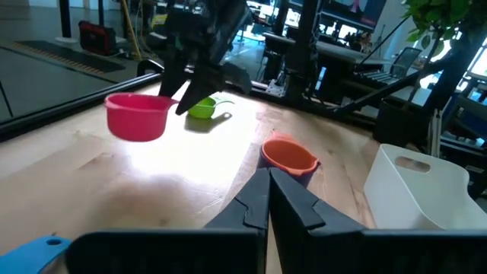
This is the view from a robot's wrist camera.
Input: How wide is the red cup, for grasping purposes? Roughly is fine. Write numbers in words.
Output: seven centimetres
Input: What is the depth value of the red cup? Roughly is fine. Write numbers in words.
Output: twenty-nine centimetres
